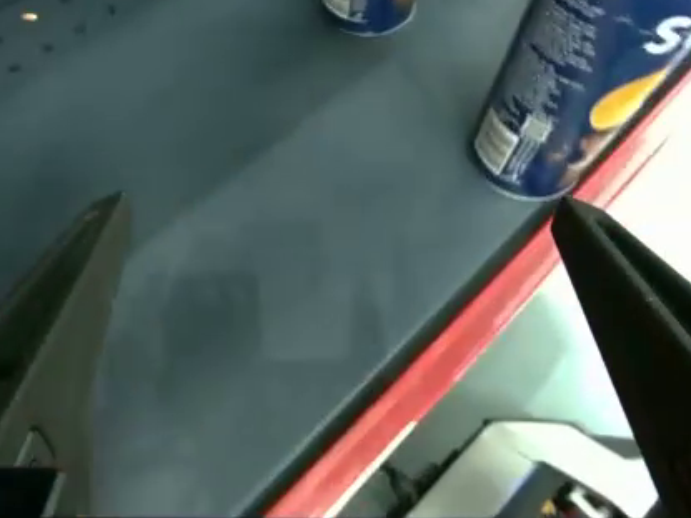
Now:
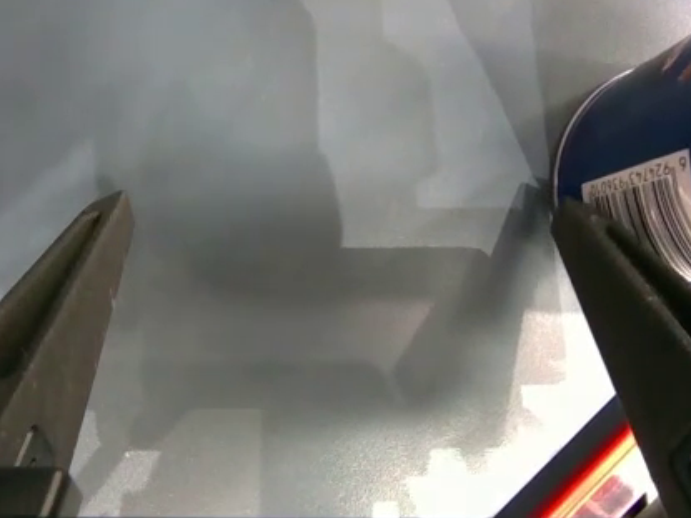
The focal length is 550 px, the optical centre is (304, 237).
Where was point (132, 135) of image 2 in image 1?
[306, 135]
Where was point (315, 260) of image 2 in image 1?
[386, 180]
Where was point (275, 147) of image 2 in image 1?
[366, 138]
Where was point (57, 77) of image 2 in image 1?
[274, 115]
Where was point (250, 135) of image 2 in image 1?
[355, 134]
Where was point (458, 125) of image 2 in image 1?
[443, 129]
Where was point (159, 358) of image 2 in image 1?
[320, 218]
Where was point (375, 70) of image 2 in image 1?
[406, 110]
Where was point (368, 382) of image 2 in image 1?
[414, 227]
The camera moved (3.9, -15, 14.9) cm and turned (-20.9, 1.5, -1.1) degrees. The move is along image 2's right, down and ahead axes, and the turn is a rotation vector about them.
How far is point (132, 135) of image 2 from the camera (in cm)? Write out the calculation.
In image 1: (306, 135)
Lens distortion: small
With the camera's turn undone = (306, 135) rotated by (20.9, -1.5, 1.1) degrees = (295, -99)
Shift in y = -99 − 135 = -234 px
Pixels from centre = -99 − 237 = -336 px
Depth = (focal length × move down − pixels from centre × move ahead) / shift = (550 × (-15) − (-336) × 14.9) / (-234) = (-8250 − (-5006.4)) / (-234) = -3243.6 / (-234) = 13.9 cm
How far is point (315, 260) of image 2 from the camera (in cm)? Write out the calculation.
In image 1: (386, 180)
Lens distortion: small
With the camera's turn undone = (386, 180) rotated by (20.9, -1.5, 1.1) degrees = (383, -39)
Shift in y = -39 − 260 = -299 px
Pixels from centre = -39 − 237 = -276 px
Depth = (focal length × move down − pixels from centre × move ahead) / shift = (550 × (-15) − (-276) × 14.9) / (-299) = (-8250 − (-4112.4)) / (-299) = -4137.6 / (-299) = 13.8 cm
